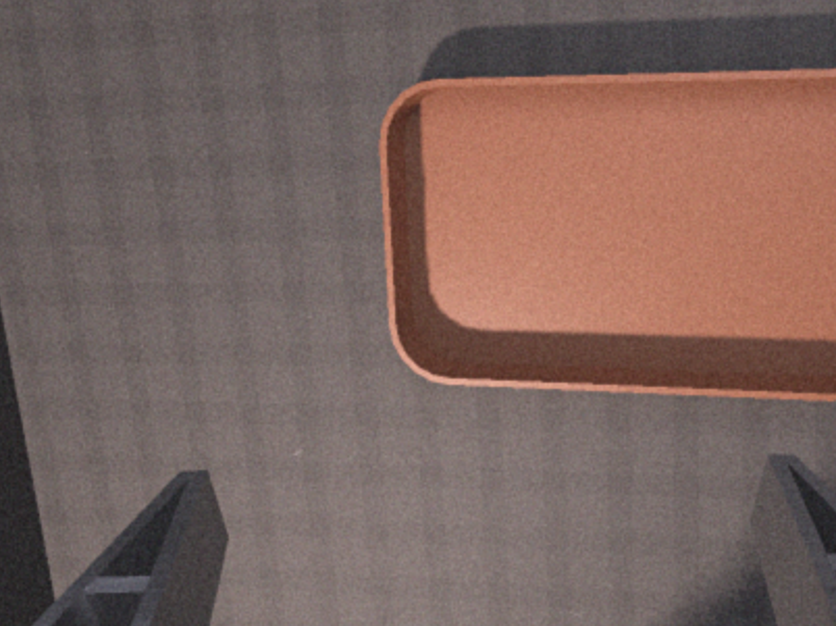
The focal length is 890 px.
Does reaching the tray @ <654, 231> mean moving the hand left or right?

Right.

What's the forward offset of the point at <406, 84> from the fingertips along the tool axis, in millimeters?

236 millimeters.

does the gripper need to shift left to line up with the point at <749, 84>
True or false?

False.

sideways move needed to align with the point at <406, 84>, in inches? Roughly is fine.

Left by 1 inch.

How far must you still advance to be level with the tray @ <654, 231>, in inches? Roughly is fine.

8 inches.

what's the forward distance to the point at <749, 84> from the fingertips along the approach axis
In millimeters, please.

207 millimeters.

